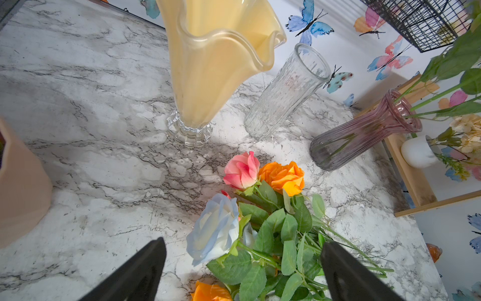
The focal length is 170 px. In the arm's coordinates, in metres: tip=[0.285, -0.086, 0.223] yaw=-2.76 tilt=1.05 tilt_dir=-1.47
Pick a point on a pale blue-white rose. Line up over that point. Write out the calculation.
Pale blue-white rose: pixel (213, 229)
Spot straight below the gripper: (199, 252)
Gap right in the picture ≈ 0.013 m
Gap up in the picture ≈ 0.021 m
Picture right, in the arm's axes = (cos(yaw), sin(yaw)) = (cos(-2.76), sin(-2.76)) = (-0.928, -0.372)
Picture up, in the arm's axes = (-sin(yaw), cos(yaw)) = (0.372, -0.928)
Move = gap right * picture right + gap up * picture up = 0.013 * (-0.928, -0.372) + 0.021 * (0.372, -0.928) = (-0.004, -0.024) m
Target = tip + move = (0.285, -0.086) + (-0.004, -0.024) = (0.281, -0.110) m
Length of the move = sqrt((-0.004)^2 + (-0.024)^2) = 0.024 m
Lined up to begin with (within 0.02 m)? 0.024 >= 0.02, so no
